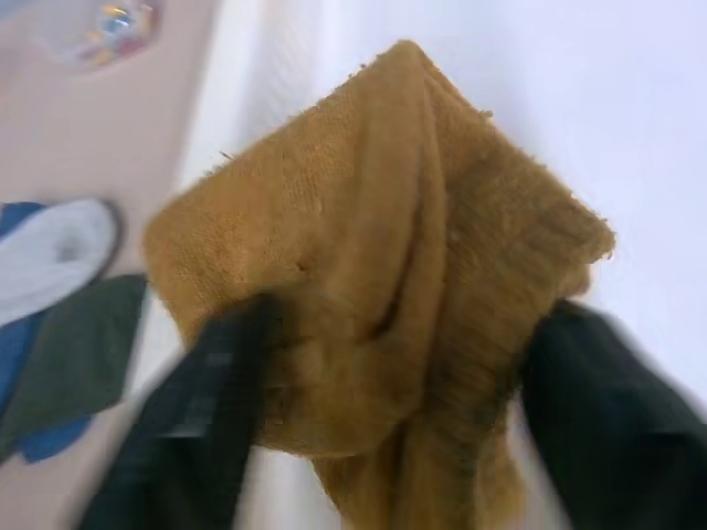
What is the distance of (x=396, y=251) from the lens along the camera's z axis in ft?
0.274

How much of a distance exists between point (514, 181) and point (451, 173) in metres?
0.013

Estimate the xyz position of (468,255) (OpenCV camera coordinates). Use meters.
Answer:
(0.022, -0.002, 0.081)

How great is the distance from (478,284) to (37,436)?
26.3cm

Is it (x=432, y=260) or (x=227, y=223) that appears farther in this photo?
(x=227, y=223)

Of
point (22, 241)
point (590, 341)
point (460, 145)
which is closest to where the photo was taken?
point (590, 341)

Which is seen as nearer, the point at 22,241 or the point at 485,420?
the point at 485,420

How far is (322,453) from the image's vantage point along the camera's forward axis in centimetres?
9.0

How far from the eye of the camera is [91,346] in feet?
0.815

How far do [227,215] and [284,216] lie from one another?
0.015 metres

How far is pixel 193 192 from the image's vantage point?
0.108 meters

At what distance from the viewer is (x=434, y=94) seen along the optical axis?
9.1cm

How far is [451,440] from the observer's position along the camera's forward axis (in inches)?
3.19

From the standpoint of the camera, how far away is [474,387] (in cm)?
7.8

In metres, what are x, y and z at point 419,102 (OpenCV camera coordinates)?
(0.014, -0.034, 0.089)

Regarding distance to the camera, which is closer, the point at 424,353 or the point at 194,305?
the point at 424,353

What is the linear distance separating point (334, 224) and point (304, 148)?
21mm

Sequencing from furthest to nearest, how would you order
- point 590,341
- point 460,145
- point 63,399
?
1. point 63,399
2. point 460,145
3. point 590,341

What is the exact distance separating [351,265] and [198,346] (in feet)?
0.103

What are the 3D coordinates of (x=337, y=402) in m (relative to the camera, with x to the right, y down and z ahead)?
(-0.002, 0.028, 0.088)

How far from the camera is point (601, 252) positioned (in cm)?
7.4

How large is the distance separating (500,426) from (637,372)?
0.025 metres

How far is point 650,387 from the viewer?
0.210ft
